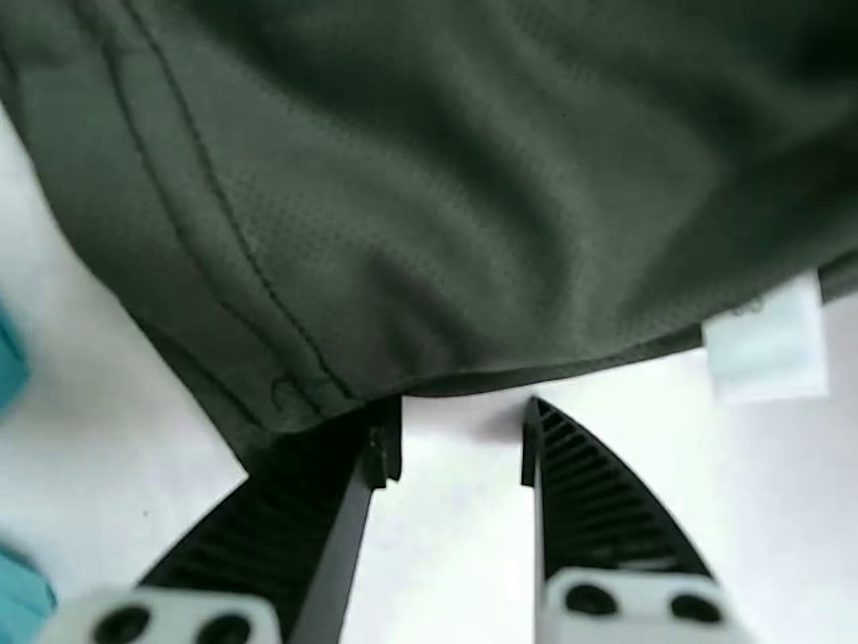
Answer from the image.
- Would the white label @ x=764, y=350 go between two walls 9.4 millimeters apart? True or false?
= False
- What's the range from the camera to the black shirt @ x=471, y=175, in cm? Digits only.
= 10
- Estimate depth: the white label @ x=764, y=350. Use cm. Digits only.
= 11
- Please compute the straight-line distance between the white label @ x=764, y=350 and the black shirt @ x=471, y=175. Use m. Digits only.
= 0.06
